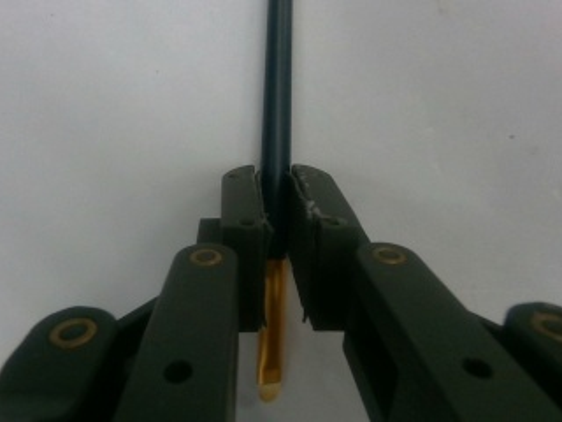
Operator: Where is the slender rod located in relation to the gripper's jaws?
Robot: The rod is between the two jaws of the gripper.
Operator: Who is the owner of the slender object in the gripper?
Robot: The photo cannot show that.
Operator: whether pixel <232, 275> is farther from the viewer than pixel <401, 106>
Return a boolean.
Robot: False
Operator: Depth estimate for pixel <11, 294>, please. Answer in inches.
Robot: About 4.2 inches.
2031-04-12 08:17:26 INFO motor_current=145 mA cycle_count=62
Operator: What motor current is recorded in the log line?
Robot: 145 mA
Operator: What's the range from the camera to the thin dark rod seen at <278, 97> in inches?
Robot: Roughly 4.2 inches from the viewpoint.
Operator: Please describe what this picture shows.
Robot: A dark gripper with two jaws is positioned around a slender dark rod with a gold-coloured end, against a plain pale surface.
